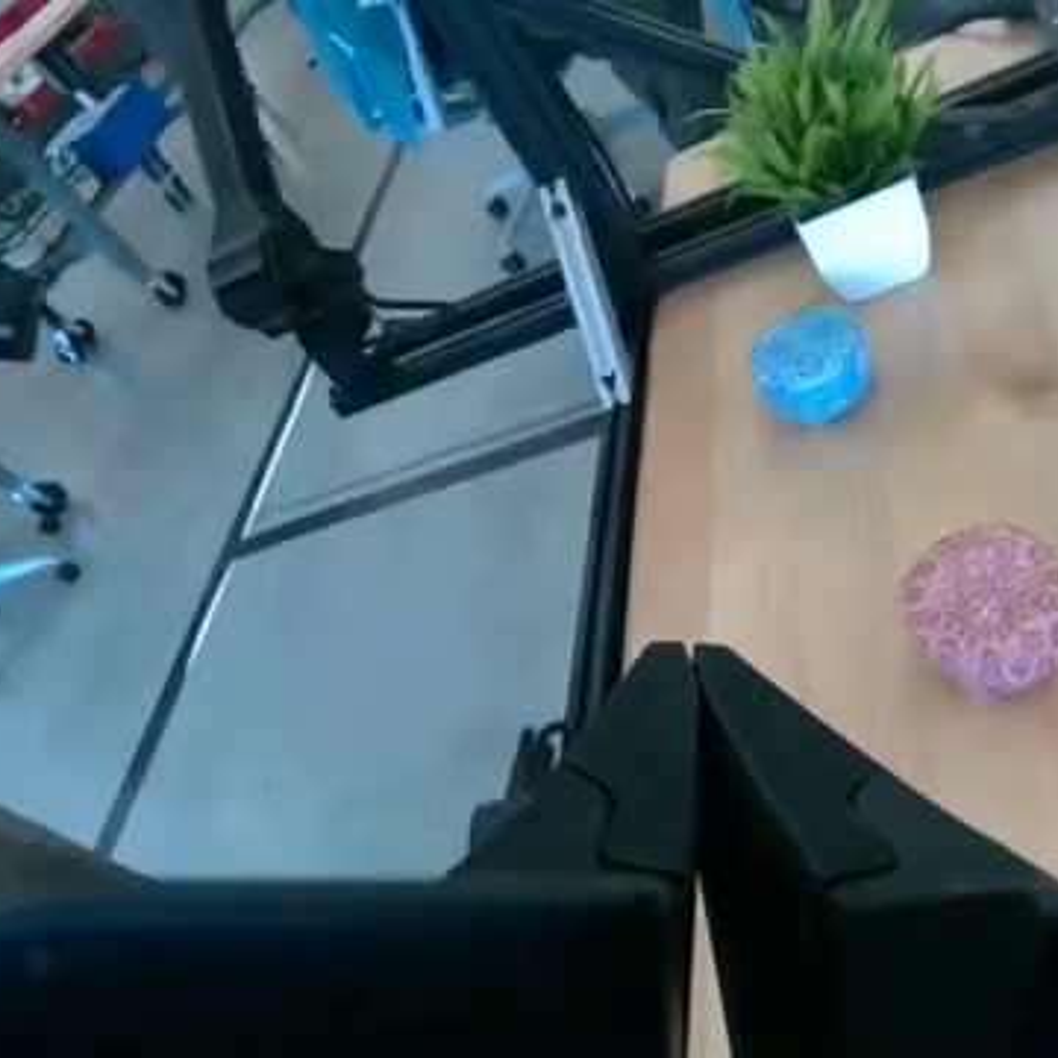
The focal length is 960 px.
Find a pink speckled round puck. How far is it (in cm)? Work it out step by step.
Position in the image: (985, 586)
Opposite edges: (990, 527), (990, 695)
Size in the image = 695 − 527 = 168 px
True size ≈ 6.5 cm
Distance = focal length × true size / size in the image = 960 × 6.5 / 168 = 37.1 cm
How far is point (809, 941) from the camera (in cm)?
6.4
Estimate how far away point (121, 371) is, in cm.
388.9
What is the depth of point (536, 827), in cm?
6.5
